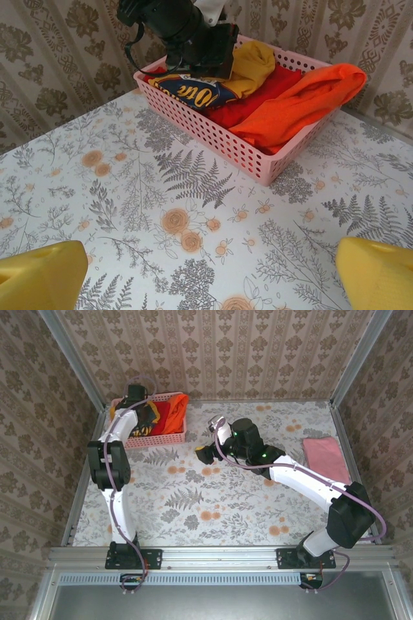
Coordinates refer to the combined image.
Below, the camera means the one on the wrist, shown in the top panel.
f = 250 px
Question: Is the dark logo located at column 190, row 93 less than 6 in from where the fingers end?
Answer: nope

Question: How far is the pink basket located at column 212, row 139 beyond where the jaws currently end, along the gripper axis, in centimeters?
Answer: 32.0 cm

